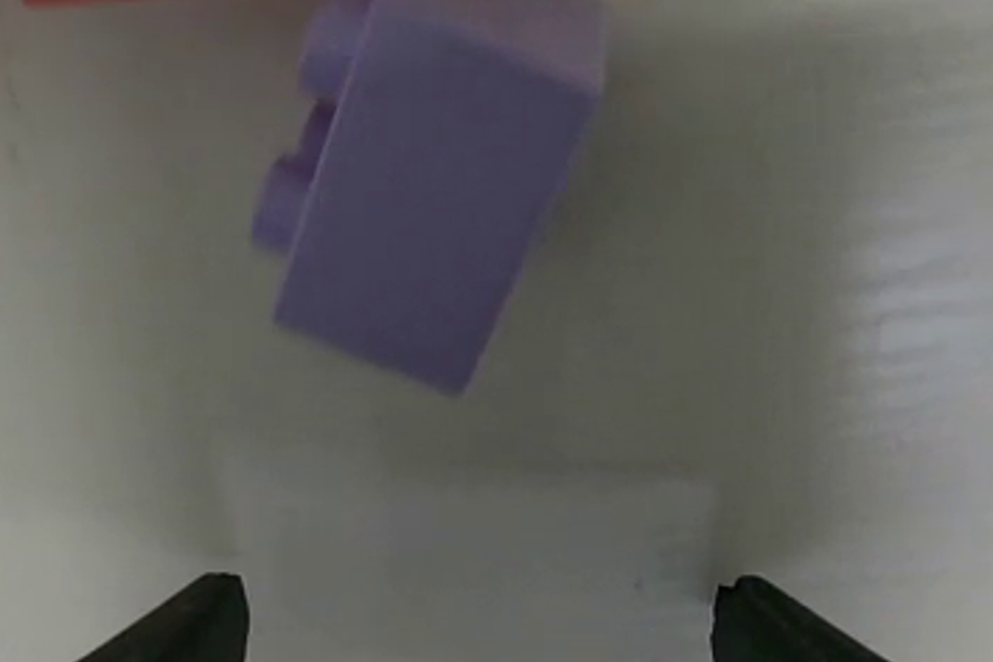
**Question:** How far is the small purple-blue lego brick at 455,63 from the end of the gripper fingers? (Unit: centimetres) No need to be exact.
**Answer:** About 8 cm

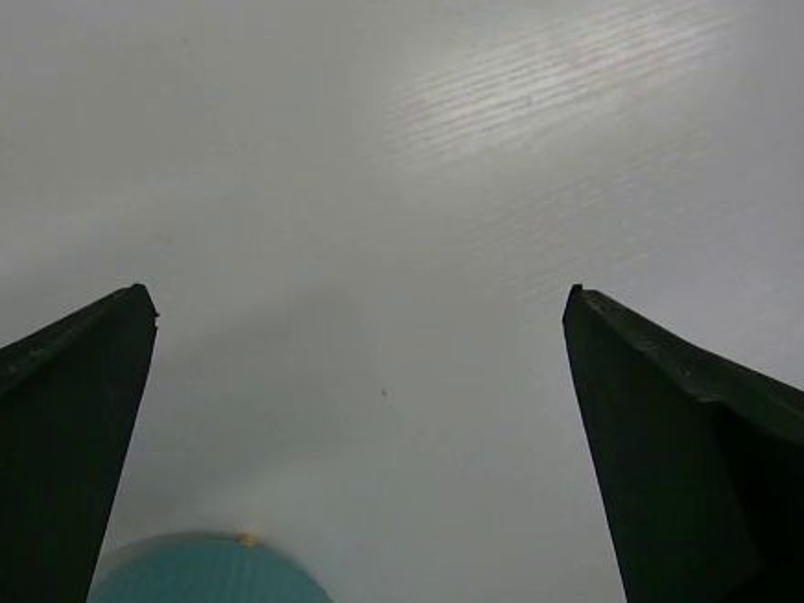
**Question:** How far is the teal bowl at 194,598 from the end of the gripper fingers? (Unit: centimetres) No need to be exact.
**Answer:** About 20 cm

